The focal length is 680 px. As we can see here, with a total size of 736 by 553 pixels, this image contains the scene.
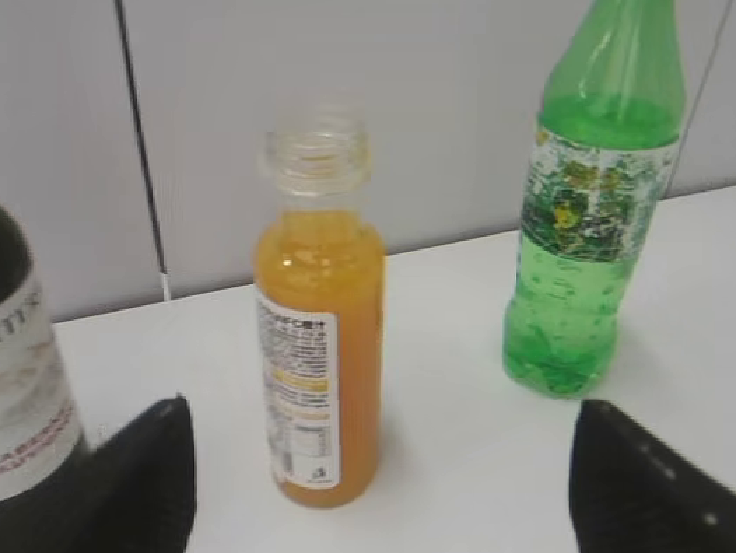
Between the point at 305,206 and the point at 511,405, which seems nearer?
the point at 305,206

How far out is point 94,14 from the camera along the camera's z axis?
34.7 centimetres

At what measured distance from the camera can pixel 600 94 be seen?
28.1 centimetres

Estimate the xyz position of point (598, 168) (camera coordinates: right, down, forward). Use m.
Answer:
(0.098, -0.046, 0.293)

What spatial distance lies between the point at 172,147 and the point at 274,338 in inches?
7.25

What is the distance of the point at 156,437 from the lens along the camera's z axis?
0.332 ft

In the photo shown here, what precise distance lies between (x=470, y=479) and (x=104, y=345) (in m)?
0.21

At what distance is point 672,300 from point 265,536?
0.991ft

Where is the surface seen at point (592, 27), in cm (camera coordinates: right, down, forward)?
(9.1, -10.1, 27.9)

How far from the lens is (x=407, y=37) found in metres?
0.41

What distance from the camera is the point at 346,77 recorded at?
0.41 metres

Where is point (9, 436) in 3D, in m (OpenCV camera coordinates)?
(-0.128, 0.057, 0.249)

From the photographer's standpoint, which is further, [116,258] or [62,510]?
[116,258]

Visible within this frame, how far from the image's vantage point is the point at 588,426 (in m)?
0.11

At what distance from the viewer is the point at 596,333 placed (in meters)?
0.35

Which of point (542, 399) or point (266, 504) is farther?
point (542, 399)

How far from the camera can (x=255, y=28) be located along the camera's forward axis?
378 mm

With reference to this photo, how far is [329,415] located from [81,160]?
0.708 feet

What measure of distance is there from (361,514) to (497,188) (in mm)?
283

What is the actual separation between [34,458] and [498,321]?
261mm

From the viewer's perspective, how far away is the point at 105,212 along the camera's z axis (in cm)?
41.0

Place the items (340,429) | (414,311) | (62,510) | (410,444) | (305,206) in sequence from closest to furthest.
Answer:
1. (62,510)
2. (305,206)
3. (340,429)
4. (410,444)
5. (414,311)

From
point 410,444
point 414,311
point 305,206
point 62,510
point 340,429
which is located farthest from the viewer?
point 414,311
